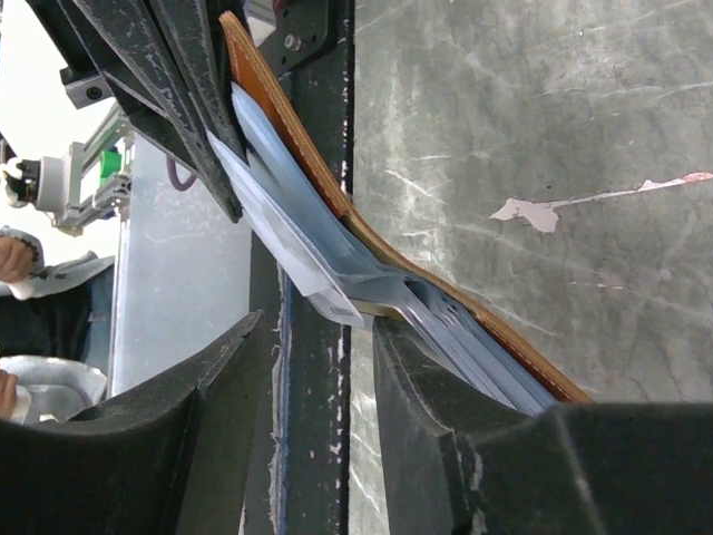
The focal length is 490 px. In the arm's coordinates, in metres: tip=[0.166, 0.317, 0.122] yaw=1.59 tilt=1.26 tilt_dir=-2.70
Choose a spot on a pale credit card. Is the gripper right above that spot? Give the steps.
Pale credit card: pixel (294, 240)
Where the gripper would land: (516, 334)
Gap right in the picture ≈ 0.019 m, after correcting for the viewing angle (in raw pixels, the point is left of the landing spot)
Gap up in the picture ≈ 0.021 m
Picture right, in the arm's axes = (cos(yaw), sin(yaw)) = (cos(1.59), sin(1.59)) = (-0.019, 1.000)
Picture up, in the arm's axes = (-sin(yaw), cos(yaw)) = (-1.000, -0.019)
Move = gap right · picture right + gap up · picture up = 0.019 · (-0.019, 1.000) + 0.021 · (-1.000, -0.019) = (-0.021, 0.019) m
Target = tip + move = (0.166, 0.317) + (-0.021, 0.019) = (0.145, 0.336) m
Length of the move = √((-0.021)² + 0.019²) = 0.028 m
Lined up (within 0.02 m)? 0.028 ≥ 0.02, so no
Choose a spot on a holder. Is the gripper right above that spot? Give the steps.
Holder: pixel (300, 145)
Where the gripper would land: (516, 334)
Gap right in the picture ≈ 0.029 m, after correcting for the viewing angle (in raw pixels, the point is left of the landing spot)
Gap up in the picture ≈ 0.042 m
Picture right, in the arm's axes = (cos(yaw), sin(yaw)) = (cos(1.59), sin(1.59)) = (-0.019, 1.000)
Picture up, in the arm's axes = (-sin(yaw), cos(yaw)) = (-1.000, -0.019)
Move = gap right · picture right + gap up · picture up = 0.029 · (-0.019, 1.000) + 0.042 · (-1.000, -0.019) = (-0.043, 0.028) m
Target = tip + move = (0.166, 0.317) + (-0.043, 0.028) = (0.123, 0.345) m
Length of the move = √((-0.043)² + 0.028²) = 0.051 m
Lined up (within 0.02 m)? 0.051 ≥ 0.02, so no
